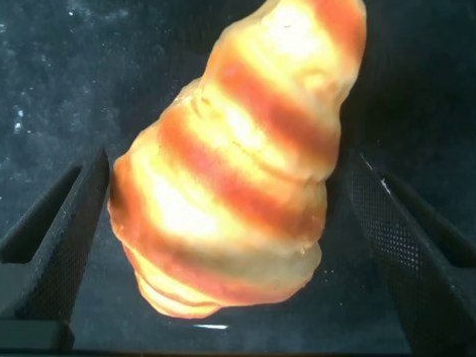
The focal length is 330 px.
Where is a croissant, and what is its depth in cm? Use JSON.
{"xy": [235, 165], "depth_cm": 9.1}
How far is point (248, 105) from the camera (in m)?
0.088
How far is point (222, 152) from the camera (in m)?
0.092
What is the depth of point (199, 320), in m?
0.190
